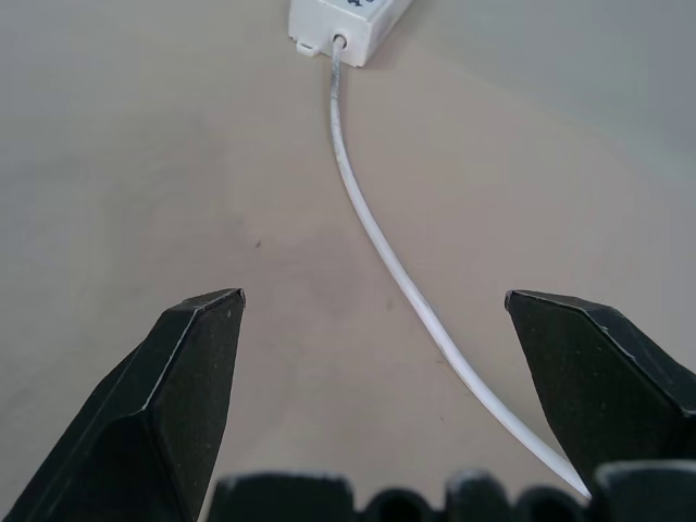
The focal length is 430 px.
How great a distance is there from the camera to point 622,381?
0.215ft

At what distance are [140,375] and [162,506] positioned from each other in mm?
19

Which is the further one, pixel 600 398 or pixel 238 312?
pixel 238 312

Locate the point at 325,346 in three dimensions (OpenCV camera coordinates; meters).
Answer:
(-0.008, 0.039, 0.198)

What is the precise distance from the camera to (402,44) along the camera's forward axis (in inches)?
12.06

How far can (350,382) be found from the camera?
0.626 ft

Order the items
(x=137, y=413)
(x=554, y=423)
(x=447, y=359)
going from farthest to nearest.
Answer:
(x=447, y=359) > (x=554, y=423) > (x=137, y=413)

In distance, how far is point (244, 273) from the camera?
20.9 centimetres

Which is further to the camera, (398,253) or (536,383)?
(398,253)

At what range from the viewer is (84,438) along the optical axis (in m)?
0.06

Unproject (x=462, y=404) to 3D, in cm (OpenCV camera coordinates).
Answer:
(5.5, 6.5, 19.5)

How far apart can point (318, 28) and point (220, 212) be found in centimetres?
13.5

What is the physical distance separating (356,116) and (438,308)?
0.13m

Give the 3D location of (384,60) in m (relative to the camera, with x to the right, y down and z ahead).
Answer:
(0.029, -0.137, 0.292)

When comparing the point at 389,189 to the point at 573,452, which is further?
the point at 389,189

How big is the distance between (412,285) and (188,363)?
0.15m

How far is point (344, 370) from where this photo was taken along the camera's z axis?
0.635 ft

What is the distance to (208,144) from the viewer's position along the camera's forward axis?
24.7 cm

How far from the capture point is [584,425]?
0.240 ft

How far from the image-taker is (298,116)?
272 millimetres

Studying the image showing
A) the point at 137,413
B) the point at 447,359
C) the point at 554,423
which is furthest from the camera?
the point at 447,359

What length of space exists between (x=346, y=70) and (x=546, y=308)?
0.774ft

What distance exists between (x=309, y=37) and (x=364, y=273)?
157 mm
